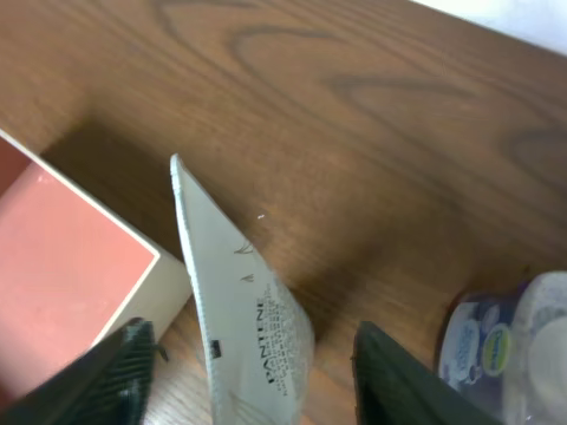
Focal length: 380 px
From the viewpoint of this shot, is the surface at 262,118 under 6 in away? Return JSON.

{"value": false}

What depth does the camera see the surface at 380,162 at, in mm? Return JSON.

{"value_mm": 298}

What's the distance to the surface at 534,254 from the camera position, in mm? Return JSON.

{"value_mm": 272}

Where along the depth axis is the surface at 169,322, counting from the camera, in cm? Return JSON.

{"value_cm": 26.3}

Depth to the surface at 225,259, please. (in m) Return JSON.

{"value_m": 0.081}

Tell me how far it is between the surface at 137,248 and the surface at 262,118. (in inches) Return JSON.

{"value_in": 5.7}

